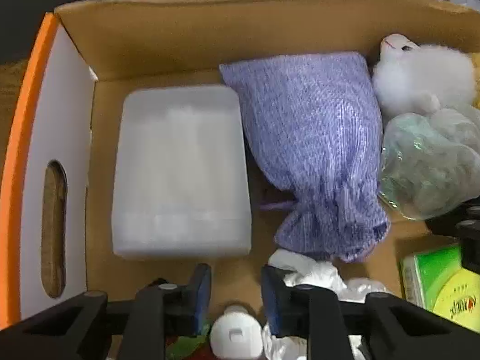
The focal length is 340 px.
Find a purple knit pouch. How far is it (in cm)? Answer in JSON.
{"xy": [312, 138], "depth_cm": 14.9}
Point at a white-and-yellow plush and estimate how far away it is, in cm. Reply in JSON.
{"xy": [467, 97], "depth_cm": 16.4}
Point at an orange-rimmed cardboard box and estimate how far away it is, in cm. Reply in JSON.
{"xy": [24, 156], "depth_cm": 12.6}
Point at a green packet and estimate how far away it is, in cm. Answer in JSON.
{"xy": [444, 289], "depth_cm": 15.5}
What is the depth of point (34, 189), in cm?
13.2
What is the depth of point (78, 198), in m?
0.175
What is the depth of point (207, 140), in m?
0.159
